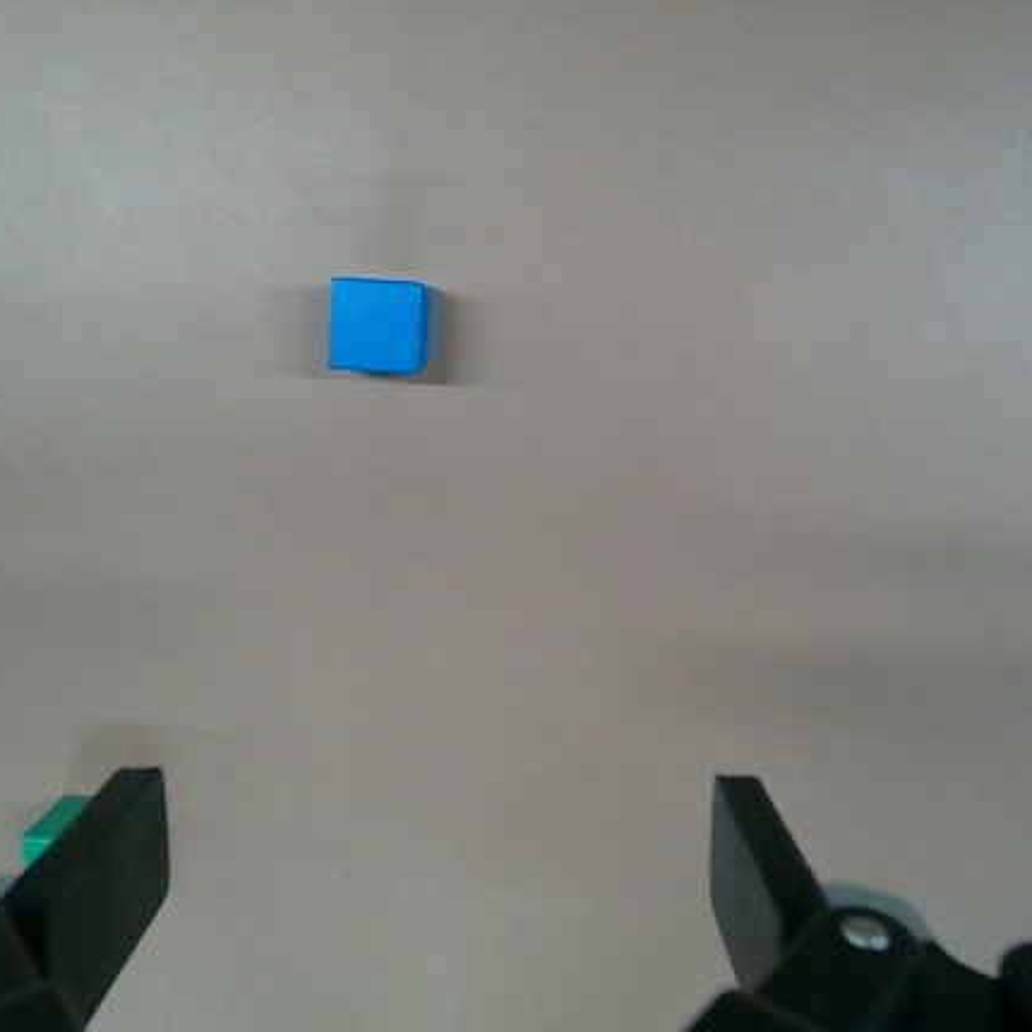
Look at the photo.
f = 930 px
1. Let me know whether the blue block at [378, 318] exceeds 7 cm in width. Answer yes or no.
No
2. From where this photo was taken, how far away is the blue block at [378, 318]? In cm, please.
49 cm
